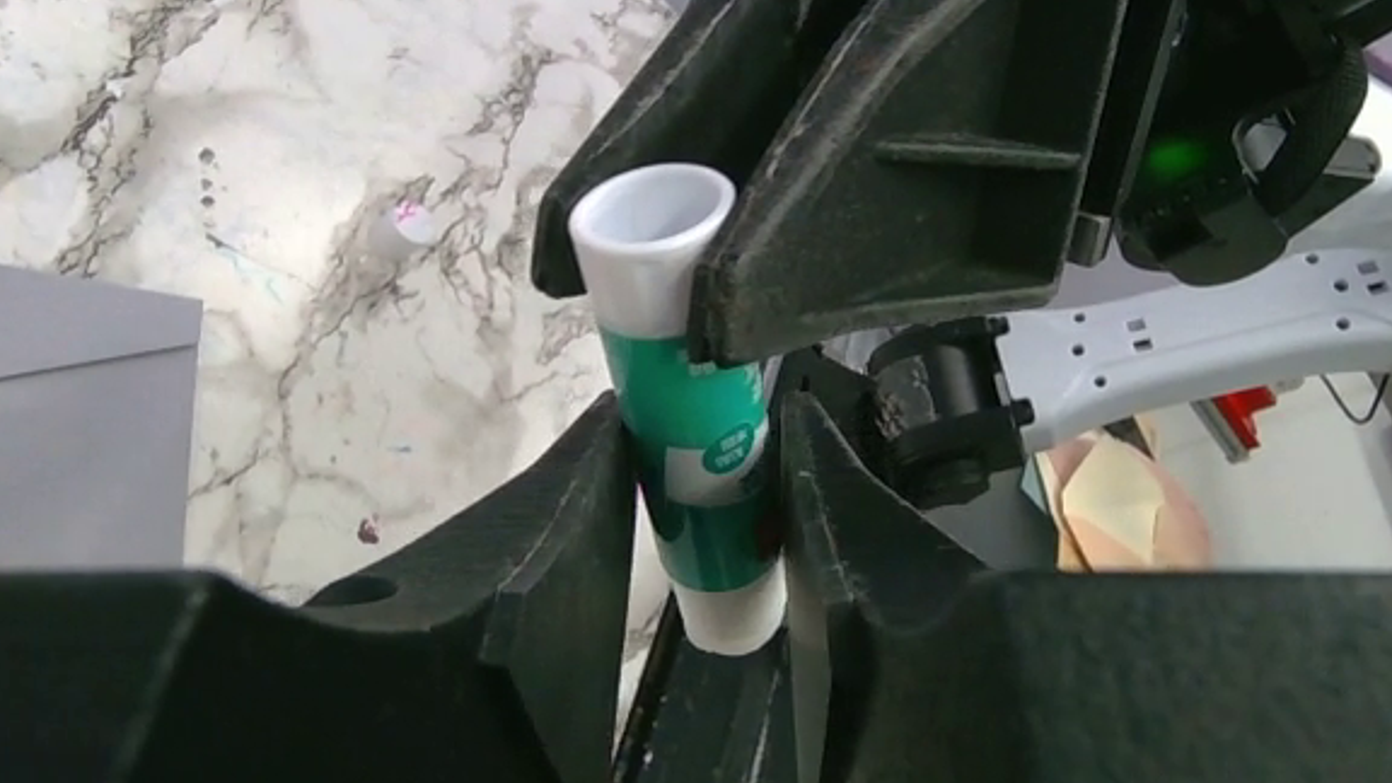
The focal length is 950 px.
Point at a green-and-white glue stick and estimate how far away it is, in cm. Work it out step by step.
Location: (644, 223)
Edge pixels: (628, 420), (764, 400)
Apparent size = √((764 − 628)² + (420 − 400)²) = 137 px
Physical size ≈ 1.8 cm
Distance = focal length × physical size / apparent size = 950 × 1.8 / 137 = 12.5 cm
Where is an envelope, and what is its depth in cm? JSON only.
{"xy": [80, 361], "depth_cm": 29.5}
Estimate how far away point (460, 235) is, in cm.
44.4
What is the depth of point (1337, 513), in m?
2.43
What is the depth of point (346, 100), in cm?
42.5
